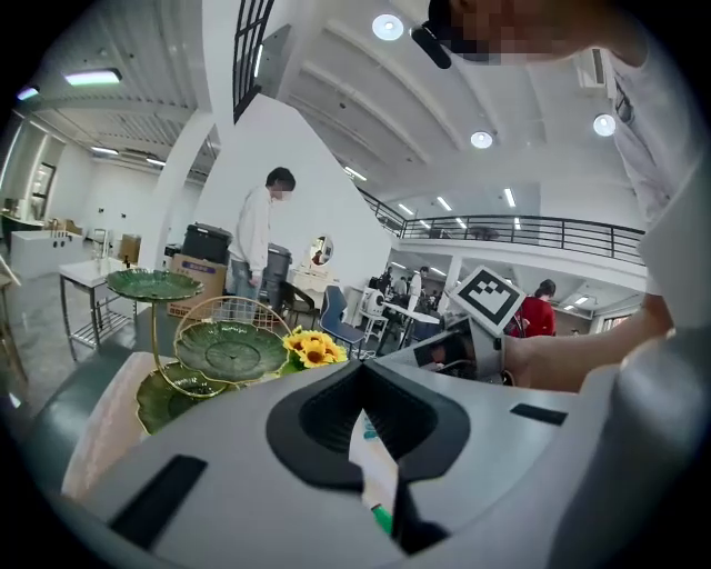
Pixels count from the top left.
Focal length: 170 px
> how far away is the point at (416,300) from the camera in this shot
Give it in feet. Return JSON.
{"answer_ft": 7.1}
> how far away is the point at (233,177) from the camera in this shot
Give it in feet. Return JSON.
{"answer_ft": 6.6}
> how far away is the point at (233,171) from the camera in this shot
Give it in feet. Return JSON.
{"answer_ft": 6.5}
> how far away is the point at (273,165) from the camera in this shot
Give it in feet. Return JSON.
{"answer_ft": 7.5}
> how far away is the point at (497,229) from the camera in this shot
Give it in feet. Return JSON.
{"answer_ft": 12.7}
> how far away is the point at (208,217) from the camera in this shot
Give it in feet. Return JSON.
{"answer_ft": 6.4}
